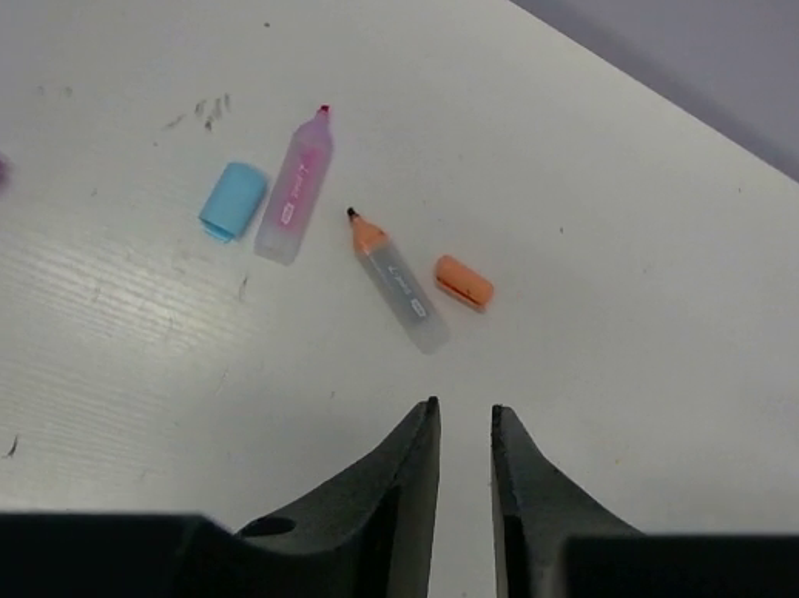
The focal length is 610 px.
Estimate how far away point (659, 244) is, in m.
0.491
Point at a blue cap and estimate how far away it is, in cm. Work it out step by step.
Position in the image: (236, 196)
Opposite edges: (214, 237), (253, 167)
Size in the image = sqrt((253 - 214)^2 + (237 - 167)^2) = 80 px
Physical size: about 4.7 cm
Depth = focal length * physical size / size in the image = 610 * 4.7 / 80 = 35.8 cm
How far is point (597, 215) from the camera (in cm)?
46.8
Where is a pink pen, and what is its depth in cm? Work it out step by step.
Position in the image: (295, 194)
Opposite edges: (271, 259), (326, 105)
Size in the image = sqrt((326 - 271)^2 + (259 - 105)^2) = 164 px
Physical size: about 10.4 cm
Depth = focal length * physical size / size in the image = 610 * 10.4 / 164 = 38.7 cm
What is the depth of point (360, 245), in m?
0.382
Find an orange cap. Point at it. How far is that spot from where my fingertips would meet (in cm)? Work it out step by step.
Where the fingertips would meet: pixel (465, 418), depth: about 14.9 cm
Orange cap: pixel (458, 281), depth: about 40.0 cm
Ahead = object depth - fingertip depth = 40.0 - 14.9 = 25.1 cm
Right of the fingertips: about -1.5 cm
Down from the fingertips: about -6.0 cm
Straight-line distance = sqrt(ahead^2 + right^2 + down^2) = sqrt(25.1^2 + (-1.5)^2 + (-6.0)^2) = 25.9 cm
